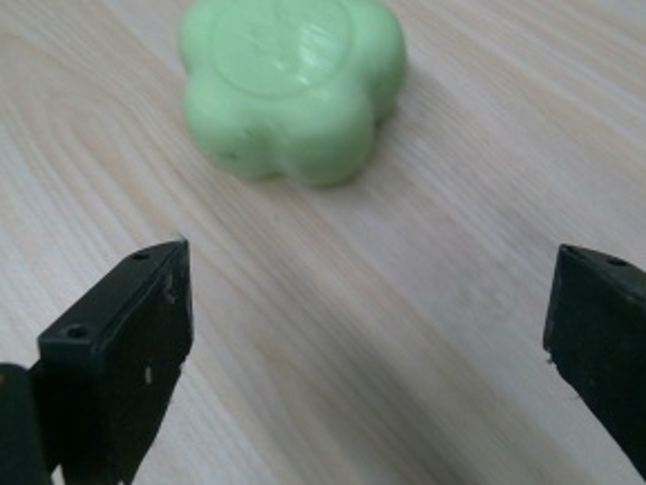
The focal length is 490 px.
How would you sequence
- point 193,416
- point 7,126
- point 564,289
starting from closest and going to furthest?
point 564,289 → point 193,416 → point 7,126

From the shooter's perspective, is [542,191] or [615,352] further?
[542,191]

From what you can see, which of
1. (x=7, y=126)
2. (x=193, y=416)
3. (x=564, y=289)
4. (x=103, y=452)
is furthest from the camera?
(x=7, y=126)

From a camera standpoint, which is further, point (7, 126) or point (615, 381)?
point (7, 126)

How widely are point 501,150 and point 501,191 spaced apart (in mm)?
13

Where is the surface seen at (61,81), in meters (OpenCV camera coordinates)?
(-0.094, -0.058, 0.173)

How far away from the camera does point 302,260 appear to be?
147mm

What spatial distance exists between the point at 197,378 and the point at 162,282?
6.8cm

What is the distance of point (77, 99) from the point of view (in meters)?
0.17

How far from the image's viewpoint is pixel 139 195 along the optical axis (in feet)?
0.52

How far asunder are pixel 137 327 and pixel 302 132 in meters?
0.07

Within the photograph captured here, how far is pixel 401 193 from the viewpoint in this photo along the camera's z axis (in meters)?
0.15

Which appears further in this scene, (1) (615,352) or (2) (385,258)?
(2) (385,258)

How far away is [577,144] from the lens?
148mm

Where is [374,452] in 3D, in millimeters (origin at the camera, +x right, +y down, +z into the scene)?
(14, 56, 131)

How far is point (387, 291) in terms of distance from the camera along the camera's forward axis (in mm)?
142

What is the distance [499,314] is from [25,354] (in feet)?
0.46

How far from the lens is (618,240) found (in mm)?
140

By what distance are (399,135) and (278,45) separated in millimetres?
49

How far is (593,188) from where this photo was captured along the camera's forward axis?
14.4 centimetres

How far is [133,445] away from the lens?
0.07 m

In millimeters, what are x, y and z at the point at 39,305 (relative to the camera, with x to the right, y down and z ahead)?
(-88, 19, 150)

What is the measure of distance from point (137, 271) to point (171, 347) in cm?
1.4
